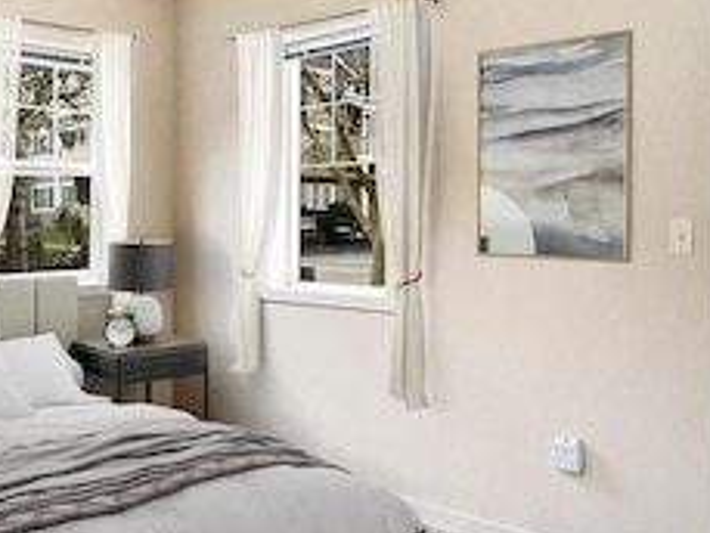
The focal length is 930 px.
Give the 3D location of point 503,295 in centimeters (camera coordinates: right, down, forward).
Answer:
(60, 11, 408)

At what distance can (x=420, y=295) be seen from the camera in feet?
14.1

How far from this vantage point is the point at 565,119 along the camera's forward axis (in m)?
3.85

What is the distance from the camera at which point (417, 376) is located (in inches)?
170

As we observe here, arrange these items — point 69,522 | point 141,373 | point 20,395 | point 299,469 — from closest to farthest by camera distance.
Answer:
point 69,522 < point 299,469 < point 20,395 < point 141,373

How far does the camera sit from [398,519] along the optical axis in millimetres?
3163

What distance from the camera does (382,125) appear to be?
14.2 ft

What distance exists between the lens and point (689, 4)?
349 centimetres

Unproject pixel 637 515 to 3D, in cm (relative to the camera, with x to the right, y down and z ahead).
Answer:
(102, 91, 374)

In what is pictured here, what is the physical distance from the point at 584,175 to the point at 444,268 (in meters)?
0.77

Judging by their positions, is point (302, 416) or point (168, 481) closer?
point (168, 481)

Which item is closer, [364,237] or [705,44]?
[705,44]

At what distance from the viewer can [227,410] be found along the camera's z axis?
5259 mm

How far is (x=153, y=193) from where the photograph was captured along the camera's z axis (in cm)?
538

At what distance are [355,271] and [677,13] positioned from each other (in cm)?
200

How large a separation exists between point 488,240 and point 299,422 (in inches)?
59.1

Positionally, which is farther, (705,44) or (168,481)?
(705,44)

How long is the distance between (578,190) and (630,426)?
0.91 meters

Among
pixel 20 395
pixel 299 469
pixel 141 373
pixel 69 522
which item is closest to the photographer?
pixel 69 522

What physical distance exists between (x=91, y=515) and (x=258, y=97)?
2.84 m

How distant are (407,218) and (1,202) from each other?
2021mm

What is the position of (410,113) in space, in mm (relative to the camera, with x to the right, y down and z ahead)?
(232, -696, 4222)

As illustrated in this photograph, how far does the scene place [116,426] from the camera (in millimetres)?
3449
